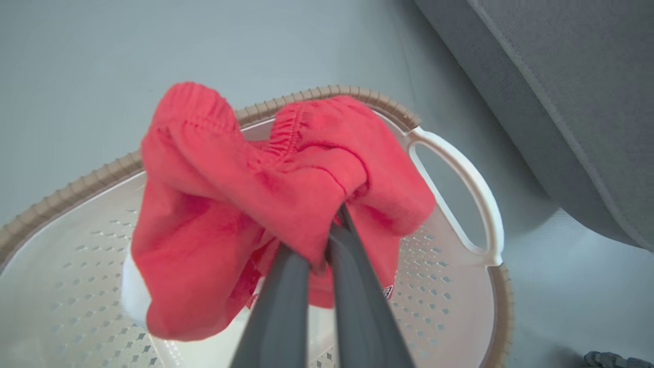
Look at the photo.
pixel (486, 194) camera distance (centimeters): 15.3
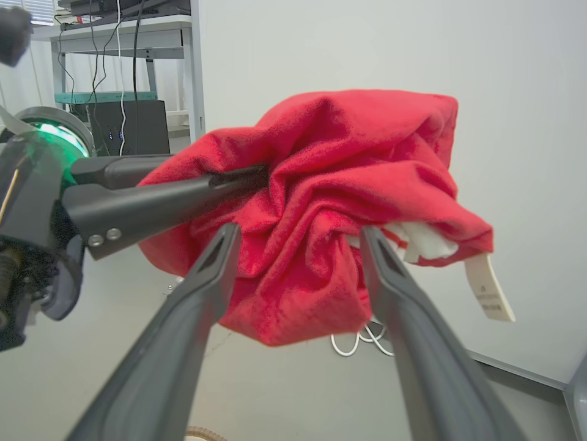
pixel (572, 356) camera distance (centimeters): 54.1
